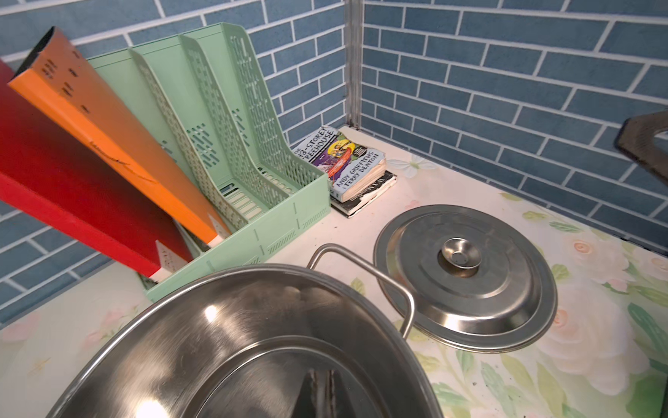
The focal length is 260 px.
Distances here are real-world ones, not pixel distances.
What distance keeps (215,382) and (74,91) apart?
29.6 centimetres

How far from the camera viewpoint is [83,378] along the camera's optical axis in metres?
0.170

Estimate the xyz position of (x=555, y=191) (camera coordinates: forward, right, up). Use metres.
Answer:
(0.541, 0.447, 0.031)

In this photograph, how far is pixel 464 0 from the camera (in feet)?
1.637

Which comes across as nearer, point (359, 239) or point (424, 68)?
point (359, 239)

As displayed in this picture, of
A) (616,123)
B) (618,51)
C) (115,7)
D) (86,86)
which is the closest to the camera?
(86,86)

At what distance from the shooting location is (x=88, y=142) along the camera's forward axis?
0.746 feet

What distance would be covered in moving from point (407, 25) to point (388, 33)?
0.159ft

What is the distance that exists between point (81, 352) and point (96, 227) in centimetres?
22.9

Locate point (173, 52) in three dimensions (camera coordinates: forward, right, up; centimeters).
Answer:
(44.2, -27.2, 24.5)

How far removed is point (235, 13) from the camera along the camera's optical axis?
486 mm

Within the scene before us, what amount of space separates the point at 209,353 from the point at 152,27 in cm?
46.3

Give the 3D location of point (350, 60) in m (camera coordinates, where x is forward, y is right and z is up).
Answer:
(0.708, 0.040, 0.361)

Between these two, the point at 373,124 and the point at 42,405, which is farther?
the point at 373,124

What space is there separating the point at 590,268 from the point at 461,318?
0.240 m

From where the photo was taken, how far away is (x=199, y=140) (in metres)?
0.523

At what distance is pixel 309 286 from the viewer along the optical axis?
223 mm

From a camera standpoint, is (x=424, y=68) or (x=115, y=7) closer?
(x=115, y=7)

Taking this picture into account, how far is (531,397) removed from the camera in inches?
11.62

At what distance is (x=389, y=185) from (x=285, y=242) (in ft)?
0.819

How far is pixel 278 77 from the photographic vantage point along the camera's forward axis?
595mm

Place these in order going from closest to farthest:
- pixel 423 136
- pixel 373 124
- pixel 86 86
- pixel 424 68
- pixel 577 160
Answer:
pixel 86 86, pixel 577 160, pixel 424 68, pixel 423 136, pixel 373 124

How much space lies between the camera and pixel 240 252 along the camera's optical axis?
396 millimetres
